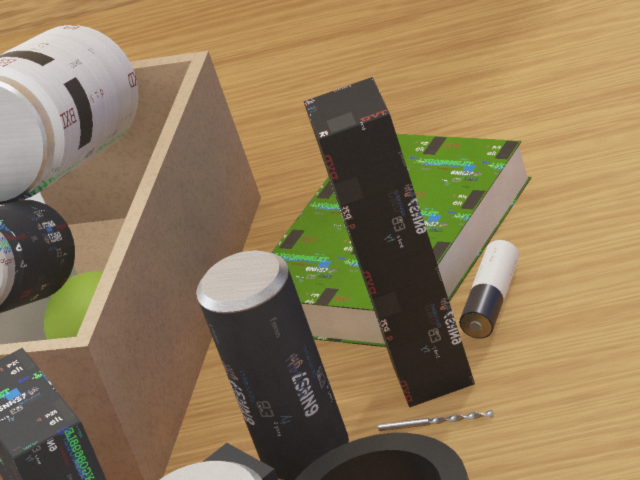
Q1. Is the can @ (271,360) farther from the camera than point (412,162), or is it the other way around? Answer in JSON.
A1. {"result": "point (412,162)"}

Q2. Estimate, in the real 3D scene, the distance from the box @ (390,240) to the battery @ (489,289). I need it in cm. Answer in JSON.
A2. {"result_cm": 12}

Q3. Find the distance between the battery @ (489,289) and the camera. I need it in cm. Answer in JSON.
A3. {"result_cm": 150}

Q4. For my depth test, please say which of point (627,102) and the box @ (390,240) is the farther object. Answer in JSON.
A4. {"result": "point (627,102)"}

